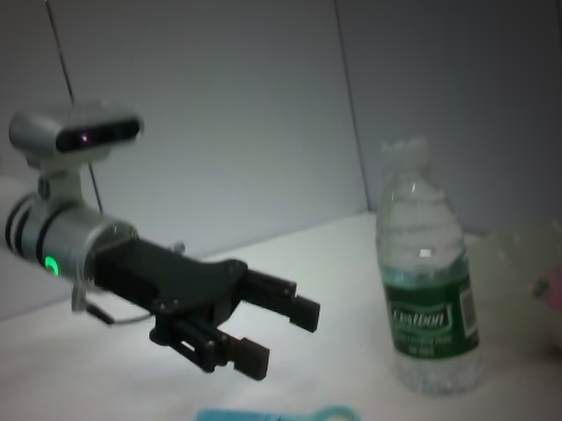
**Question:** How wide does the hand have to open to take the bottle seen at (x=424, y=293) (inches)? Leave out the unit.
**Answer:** 2.3

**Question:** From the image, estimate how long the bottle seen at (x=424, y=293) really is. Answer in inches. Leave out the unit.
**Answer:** 6.9

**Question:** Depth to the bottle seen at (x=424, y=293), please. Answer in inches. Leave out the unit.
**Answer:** 16.4

